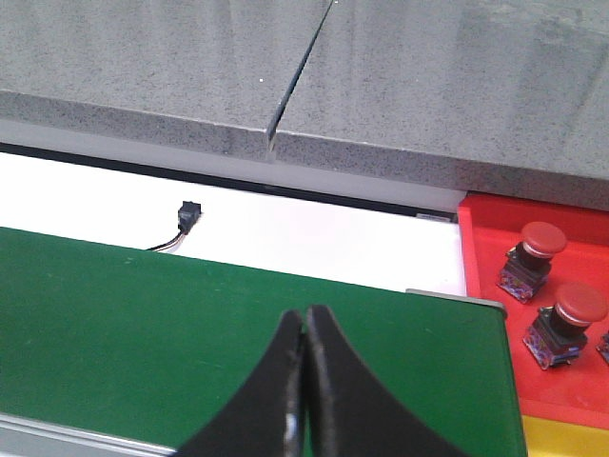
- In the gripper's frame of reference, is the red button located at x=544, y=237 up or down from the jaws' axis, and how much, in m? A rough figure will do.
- Down: 0.09 meters.
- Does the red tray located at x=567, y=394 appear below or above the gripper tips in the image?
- Below.
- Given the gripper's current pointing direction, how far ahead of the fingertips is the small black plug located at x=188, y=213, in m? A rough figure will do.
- 0.38 meters.
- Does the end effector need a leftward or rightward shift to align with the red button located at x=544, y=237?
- Right.
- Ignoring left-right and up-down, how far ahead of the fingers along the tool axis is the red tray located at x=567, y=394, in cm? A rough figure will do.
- 22 centimeters.
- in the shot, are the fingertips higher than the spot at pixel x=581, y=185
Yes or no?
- No.
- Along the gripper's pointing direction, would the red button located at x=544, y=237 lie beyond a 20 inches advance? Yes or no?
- No.
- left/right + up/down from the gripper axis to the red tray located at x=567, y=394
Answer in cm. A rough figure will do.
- Right: 21 centimeters, down: 20 centimeters.
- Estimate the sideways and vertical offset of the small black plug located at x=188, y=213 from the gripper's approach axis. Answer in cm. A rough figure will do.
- Left: 13 centimeters, down: 10 centimeters.
